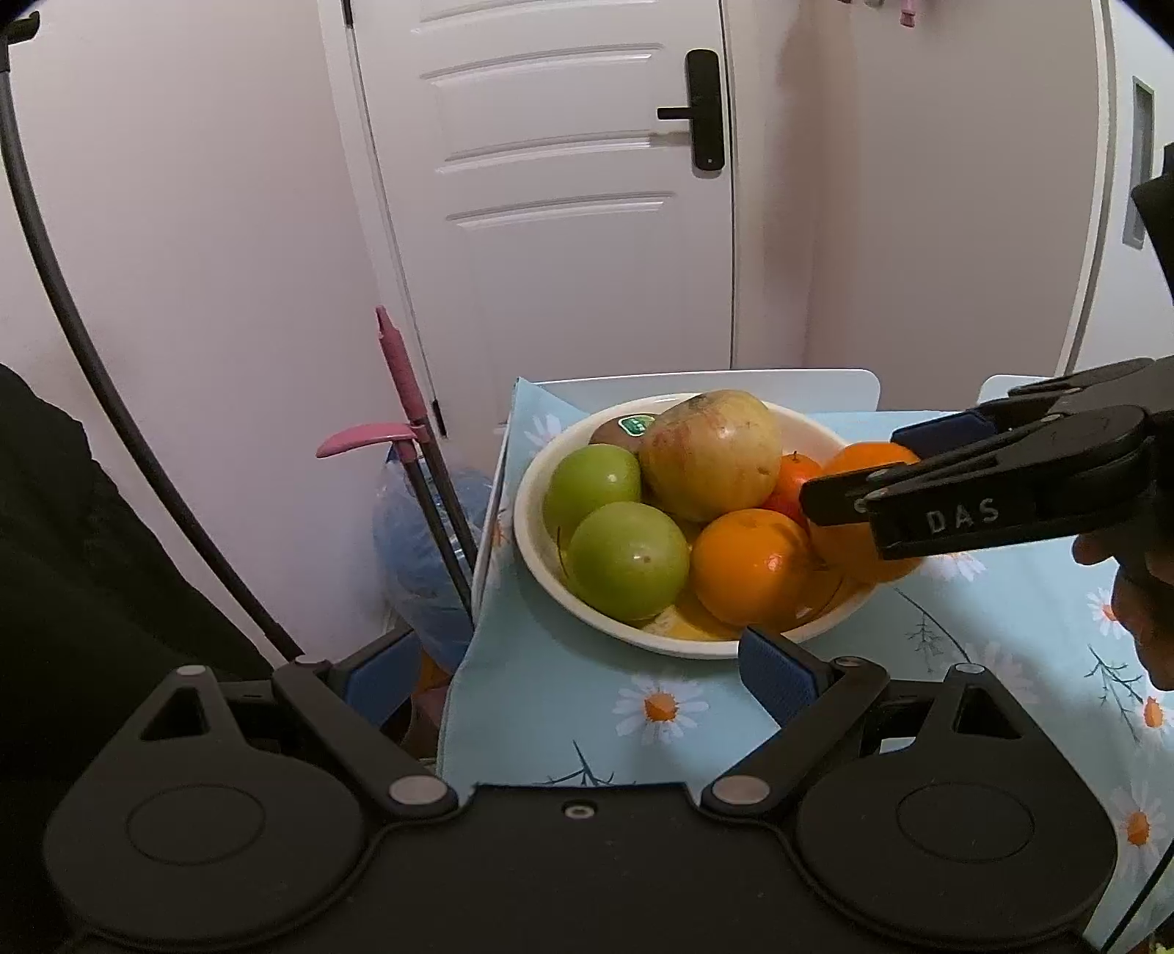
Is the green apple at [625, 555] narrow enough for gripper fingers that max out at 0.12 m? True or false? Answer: true
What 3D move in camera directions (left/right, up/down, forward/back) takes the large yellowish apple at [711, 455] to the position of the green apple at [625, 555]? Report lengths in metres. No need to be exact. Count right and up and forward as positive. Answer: -0.04, -0.04, -0.02
